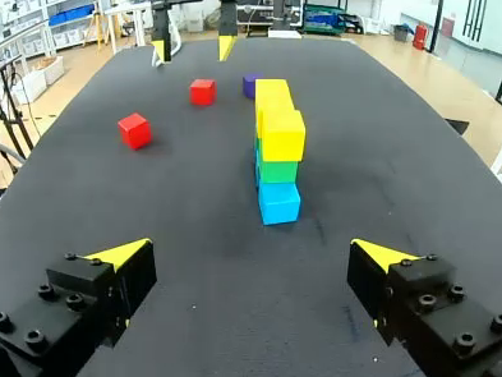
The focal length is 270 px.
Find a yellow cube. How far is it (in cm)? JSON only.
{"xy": [282, 136], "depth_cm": 19.6}
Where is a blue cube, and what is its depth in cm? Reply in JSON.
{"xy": [280, 200], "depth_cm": 21.9}
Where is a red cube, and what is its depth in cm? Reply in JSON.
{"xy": [134, 129], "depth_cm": 30.1}
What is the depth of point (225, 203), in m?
0.251
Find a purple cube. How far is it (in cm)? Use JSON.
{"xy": [248, 82], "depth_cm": 40.5}
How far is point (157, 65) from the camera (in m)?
0.539
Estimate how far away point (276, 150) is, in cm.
20.3
